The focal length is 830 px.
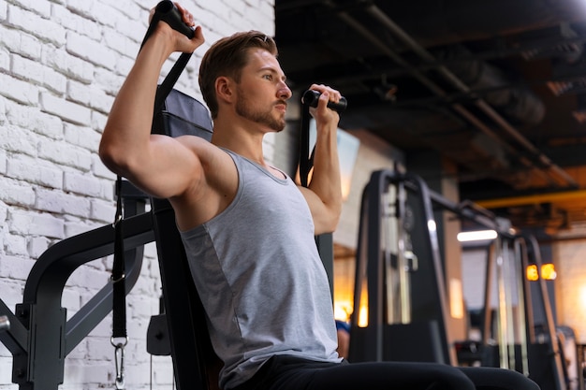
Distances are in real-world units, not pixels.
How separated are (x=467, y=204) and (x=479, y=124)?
286cm

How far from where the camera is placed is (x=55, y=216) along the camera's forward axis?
2621 millimetres

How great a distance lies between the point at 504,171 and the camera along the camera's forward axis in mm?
11148

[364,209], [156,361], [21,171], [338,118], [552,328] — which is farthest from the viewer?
[552,328]

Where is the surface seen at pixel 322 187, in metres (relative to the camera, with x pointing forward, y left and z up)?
(2.10, -0.07, 0.02)

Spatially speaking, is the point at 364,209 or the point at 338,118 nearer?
the point at 338,118

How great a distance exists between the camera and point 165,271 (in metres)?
1.75

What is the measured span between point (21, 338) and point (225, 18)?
1740mm

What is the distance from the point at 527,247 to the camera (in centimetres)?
752

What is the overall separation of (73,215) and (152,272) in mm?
454

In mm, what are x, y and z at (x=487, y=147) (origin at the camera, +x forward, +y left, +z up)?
(10453, -2443, 600)

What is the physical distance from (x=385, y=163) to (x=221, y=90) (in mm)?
8872

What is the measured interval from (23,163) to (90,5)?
664mm

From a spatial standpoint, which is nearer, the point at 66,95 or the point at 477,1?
the point at 66,95

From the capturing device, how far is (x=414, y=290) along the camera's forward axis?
1006 cm

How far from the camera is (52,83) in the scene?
2670 mm

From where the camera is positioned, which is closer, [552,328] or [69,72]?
[69,72]

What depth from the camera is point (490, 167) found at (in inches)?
450

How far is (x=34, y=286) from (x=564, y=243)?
15.5m

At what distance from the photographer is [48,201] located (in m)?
2.60

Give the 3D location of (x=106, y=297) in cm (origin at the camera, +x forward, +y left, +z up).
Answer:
(242, 54, -30)

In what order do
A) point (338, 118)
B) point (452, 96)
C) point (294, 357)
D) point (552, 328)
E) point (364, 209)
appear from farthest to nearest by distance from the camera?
point (452, 96) → point (552, 328) → point (364, 209) → point (338, 118) → point (294, 357)

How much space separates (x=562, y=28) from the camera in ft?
21.8
